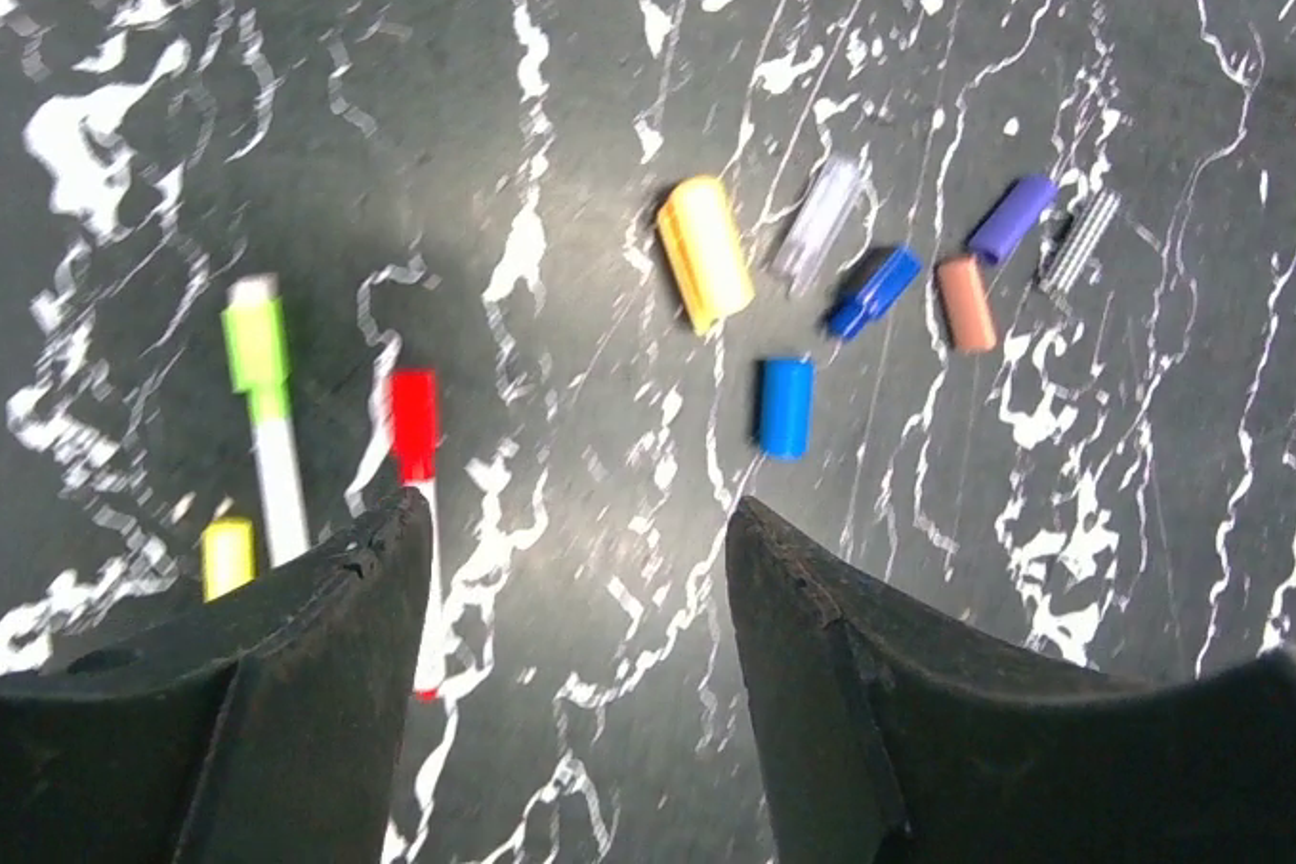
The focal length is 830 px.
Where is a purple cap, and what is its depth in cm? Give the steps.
Position in the image: (1008, 216)
Opposite edges: (978, 259), (1046, 176)
Apparent span = sqrt((1046 - 978)**2 + (259 - 176)**2) = 107 px
True span ~ 3.5 cm
Depth = focal length * true span / apparent span = 830 * 3.5 / 107 = 27.1 cm
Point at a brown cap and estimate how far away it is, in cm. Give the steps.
Position in the image: (964, 304)
Opposite edges: (955, 258), (978, 351)
Apparent span = sqrt((978 - 955)**2 + (351 - 258)**2) = 96 px
True span ~ 3.2 cm
Depth = focal length * true span / apparent span = 830 * 3.2 / 96 = 27.7 cm
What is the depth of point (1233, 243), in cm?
29.1
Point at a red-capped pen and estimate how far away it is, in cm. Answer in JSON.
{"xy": [413, 435], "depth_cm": 24.6}
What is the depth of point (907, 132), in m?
0.266
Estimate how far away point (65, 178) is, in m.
0.230
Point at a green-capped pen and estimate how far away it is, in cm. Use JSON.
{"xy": [262, 409], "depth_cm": 23.9}
